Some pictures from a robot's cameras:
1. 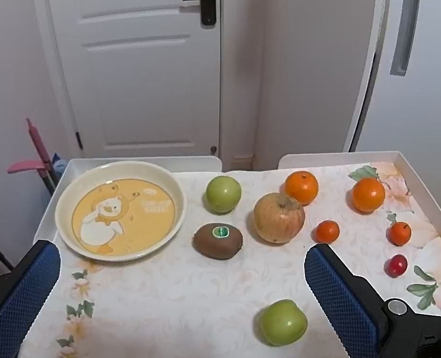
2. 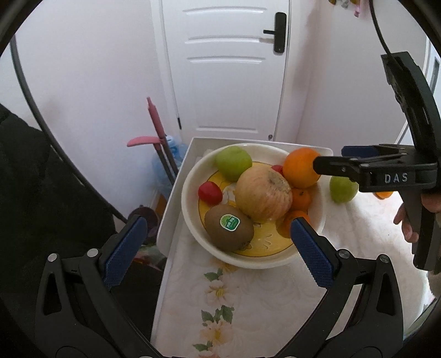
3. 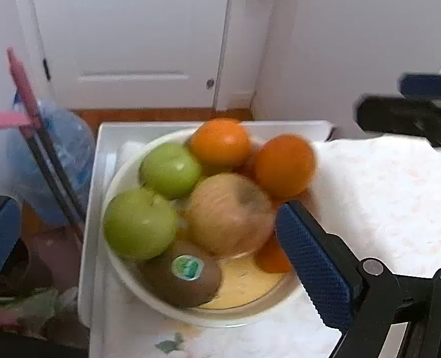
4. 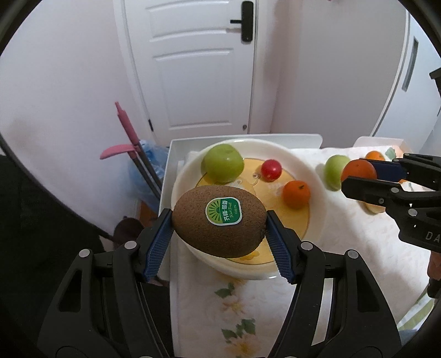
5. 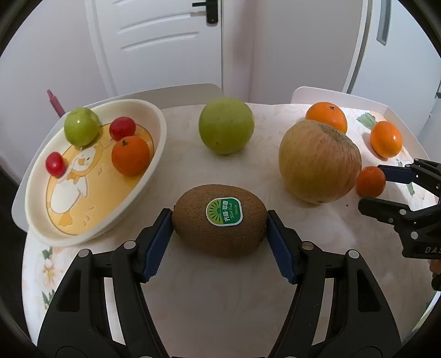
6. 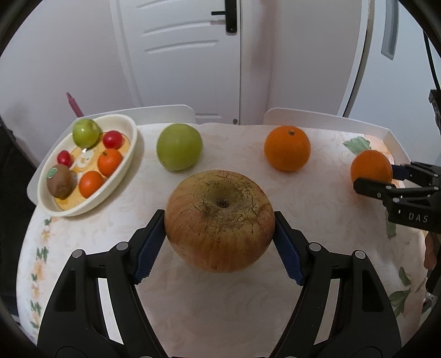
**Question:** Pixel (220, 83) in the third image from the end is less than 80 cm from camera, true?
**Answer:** no

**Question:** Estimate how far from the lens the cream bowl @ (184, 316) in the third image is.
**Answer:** Estimated at 21.1 cm.

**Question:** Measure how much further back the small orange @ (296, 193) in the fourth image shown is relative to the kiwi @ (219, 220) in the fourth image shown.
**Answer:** Around 10.9 cm deeper.

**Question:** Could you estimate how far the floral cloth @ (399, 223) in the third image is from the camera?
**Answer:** It's about 33.0 cm away.

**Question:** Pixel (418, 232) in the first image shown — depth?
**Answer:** 41.0 cm or so.

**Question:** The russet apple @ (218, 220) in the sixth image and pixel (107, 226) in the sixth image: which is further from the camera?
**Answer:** Pixel (107, 226) in the sixth image is further away.

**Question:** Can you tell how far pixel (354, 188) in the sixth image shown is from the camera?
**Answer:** 14.4 cm.

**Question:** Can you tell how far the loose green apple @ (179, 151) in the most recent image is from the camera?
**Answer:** Depth: 17.4 cm.

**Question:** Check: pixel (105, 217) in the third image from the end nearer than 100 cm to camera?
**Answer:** yes

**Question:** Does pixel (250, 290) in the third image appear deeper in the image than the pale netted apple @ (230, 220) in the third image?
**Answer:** yes

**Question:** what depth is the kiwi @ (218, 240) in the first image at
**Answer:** Close to 36.7 cm.

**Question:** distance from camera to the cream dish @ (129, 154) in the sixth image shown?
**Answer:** I'd estimate 17.8 cm.

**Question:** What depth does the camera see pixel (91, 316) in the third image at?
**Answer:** That's 22.1 cm.

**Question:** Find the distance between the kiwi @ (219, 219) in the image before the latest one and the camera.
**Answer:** 9.0 cm from the camera.

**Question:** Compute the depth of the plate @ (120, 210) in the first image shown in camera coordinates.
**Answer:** Close to 43.1 cm.

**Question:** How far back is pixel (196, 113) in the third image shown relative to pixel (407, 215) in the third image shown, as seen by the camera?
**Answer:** The gap is 111.0 cm.

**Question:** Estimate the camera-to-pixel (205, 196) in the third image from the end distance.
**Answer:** It's roughly 9.7 cm from the lens.

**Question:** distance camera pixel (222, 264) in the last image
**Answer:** 7.6 cm or so.

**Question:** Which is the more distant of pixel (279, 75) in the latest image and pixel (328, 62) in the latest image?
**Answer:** Pixel (279, 75) in the latest image.

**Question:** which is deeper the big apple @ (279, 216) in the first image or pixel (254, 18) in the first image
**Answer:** That would be pixel (254, 18) in the first image.

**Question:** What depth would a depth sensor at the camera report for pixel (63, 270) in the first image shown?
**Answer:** 34.1 cm.

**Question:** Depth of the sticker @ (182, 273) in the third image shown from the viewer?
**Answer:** Estimated at 22.1 cm.

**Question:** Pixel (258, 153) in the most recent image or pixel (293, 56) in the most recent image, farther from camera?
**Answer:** Pixel (293, 56) in the most recent image is further.

